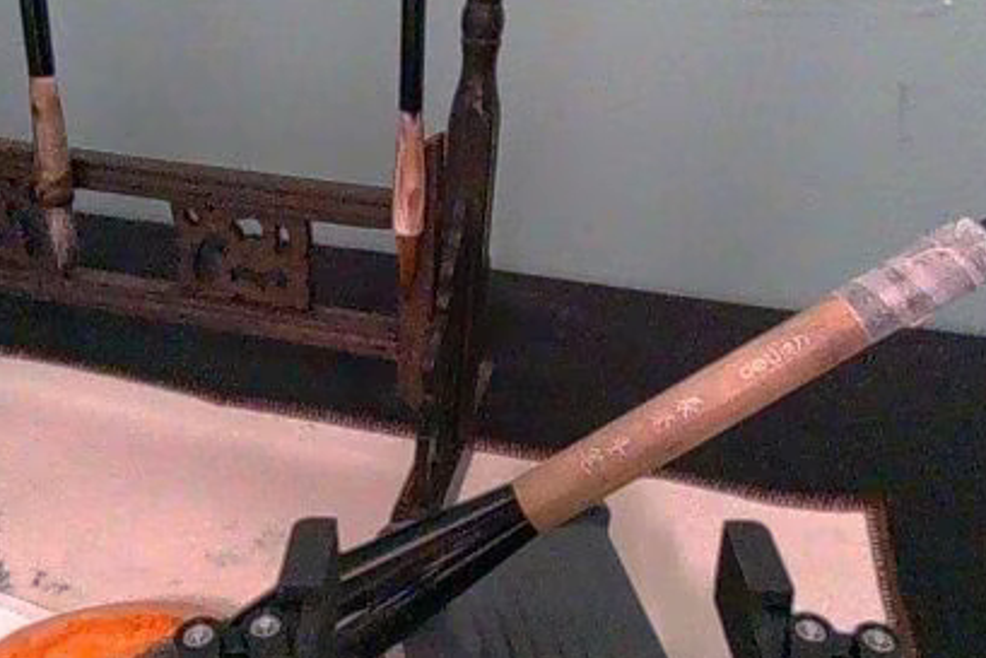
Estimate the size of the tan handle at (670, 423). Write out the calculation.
Actual size ≈ 8.1 cm
Edges: (524, 507), (855, 318)
Size in pixels = √((855 − 524)² + (507 − 318)²) = 381 px
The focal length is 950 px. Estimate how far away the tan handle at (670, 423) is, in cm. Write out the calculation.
Depth = focal length × actual size / size in pixels = 950 × 8.1 / 381 = 20.2 cm
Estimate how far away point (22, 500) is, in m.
0.320
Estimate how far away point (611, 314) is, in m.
0.457
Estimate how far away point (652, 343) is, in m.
0.435
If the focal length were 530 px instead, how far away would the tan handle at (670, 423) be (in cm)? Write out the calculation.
Depth = focal length × actual size / size in pixels = 530 × 8.1 / 381 = 11.3 cm
